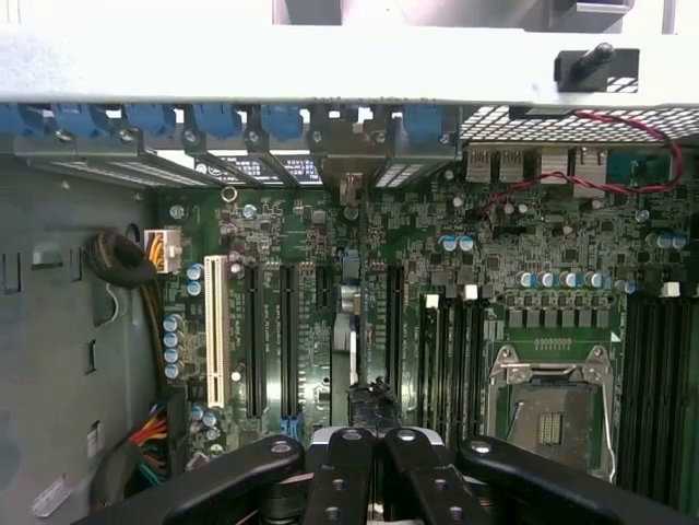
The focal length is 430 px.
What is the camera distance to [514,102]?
3.87 inches

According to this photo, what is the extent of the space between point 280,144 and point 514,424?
21.7 cm

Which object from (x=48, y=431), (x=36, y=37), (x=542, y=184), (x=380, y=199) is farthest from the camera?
(x=380, y=199)

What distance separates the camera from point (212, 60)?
9.6 centimetres

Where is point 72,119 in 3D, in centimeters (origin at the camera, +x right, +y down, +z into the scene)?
(-8.0, -4.3, 12.4)

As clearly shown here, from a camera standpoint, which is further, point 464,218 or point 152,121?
point 464,218

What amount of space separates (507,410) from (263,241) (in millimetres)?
176

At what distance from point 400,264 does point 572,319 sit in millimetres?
107

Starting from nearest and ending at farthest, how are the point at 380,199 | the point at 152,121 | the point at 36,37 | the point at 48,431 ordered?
the point at 36,37
the point at 152,121
the point at 48,431
the point at 380,199

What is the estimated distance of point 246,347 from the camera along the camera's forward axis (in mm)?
251

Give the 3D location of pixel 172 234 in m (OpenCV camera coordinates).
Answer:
(-0.096, -0.018, 0.234)

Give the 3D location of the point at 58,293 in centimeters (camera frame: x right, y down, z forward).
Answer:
(-11.7, 1.1, 17.2)

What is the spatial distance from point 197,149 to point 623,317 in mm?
252

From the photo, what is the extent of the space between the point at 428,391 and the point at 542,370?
69 mm

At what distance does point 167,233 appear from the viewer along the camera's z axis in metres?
0.228

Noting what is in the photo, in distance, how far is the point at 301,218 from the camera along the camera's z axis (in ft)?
0.813

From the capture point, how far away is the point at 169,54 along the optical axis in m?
0.096

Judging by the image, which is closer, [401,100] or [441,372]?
[401,100]

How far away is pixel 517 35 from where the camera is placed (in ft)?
0.315

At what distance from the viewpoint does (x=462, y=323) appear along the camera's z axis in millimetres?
252

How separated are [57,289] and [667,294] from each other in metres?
0.302

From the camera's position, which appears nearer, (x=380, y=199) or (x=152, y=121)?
(x=152, y=121)

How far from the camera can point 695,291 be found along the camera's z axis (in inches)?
9.49
